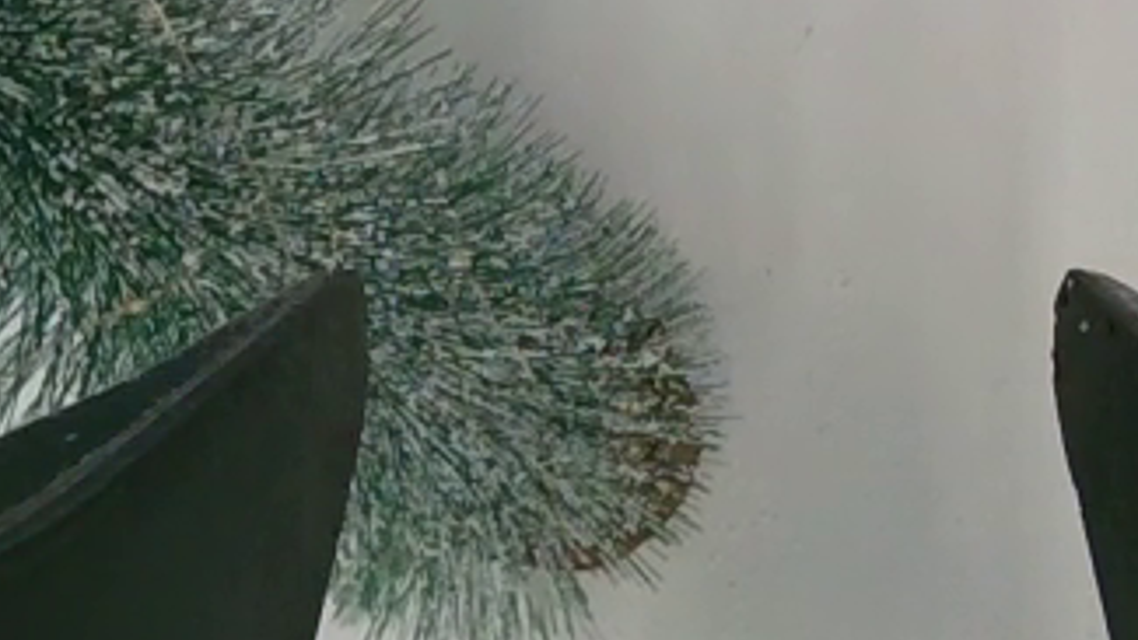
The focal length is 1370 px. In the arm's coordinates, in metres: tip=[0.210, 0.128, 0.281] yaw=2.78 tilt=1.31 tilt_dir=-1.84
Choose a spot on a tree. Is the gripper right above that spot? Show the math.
Tree: pixel (12, 117)
Going straight down, the gripper lands at: (1037, 568)
Error right in the picture ≈ -0.119 m
Error up in the picture ≈ 0.046 m
Picture right, in the arm's axes = (cos(yaw), sin(yaw)) = (cos(2.78), sin(2.78)) = (-0.935, 0.354)
Picture up, in the arm's axes = (-sin(yaw), cos(yaw)) = (-0.354, -0.935)
Move = error right × picture right + error up × picture up = -0.119 × (-0.935, 0.354) + 0.046 × (-0.354, -0.935) = (0.095, -0.085) m
Goal = tip + move = (0.210, 0.128) + (0.095, -0.085) = (0.305, 0.043) m
Length of the move = √(0.095² + (-0.085)²) = 0.127 m
Lined up (within 0.02 m)? 0.127 ≥ 0.02, so no
